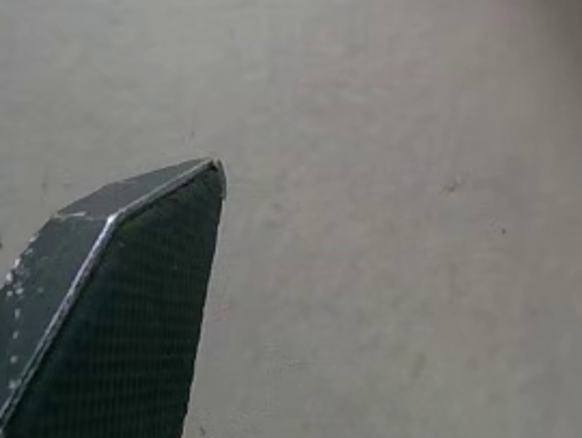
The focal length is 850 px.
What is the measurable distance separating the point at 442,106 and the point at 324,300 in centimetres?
5.0

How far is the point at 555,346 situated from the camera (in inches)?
6.12

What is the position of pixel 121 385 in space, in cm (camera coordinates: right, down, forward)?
(-1.4, 1.4, 7.7)

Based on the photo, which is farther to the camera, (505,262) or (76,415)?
(505,262)

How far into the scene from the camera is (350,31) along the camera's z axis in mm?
187

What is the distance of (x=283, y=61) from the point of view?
0.183 m

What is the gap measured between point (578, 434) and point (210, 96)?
0.098m

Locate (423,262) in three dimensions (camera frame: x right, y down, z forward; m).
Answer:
(0.025, 0.008, 0.163)

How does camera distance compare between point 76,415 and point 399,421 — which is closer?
point 76,415

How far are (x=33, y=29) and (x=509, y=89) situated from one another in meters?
0.102

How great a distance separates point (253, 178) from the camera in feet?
0.561

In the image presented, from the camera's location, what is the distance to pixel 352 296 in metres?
0.160

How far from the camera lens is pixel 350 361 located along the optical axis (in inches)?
6.11

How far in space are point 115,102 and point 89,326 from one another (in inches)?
4.47

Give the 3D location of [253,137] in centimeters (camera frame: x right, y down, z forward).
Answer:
(-0.7, -1.7, 17.5)

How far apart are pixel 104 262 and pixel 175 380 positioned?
0.066 ft

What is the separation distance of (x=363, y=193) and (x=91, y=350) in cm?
10.3

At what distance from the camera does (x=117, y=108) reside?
17.8 centimetres

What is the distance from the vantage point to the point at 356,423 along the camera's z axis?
15.1 cm

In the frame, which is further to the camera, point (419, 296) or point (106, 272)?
point (419, 296)

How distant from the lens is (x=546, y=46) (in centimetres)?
18.6
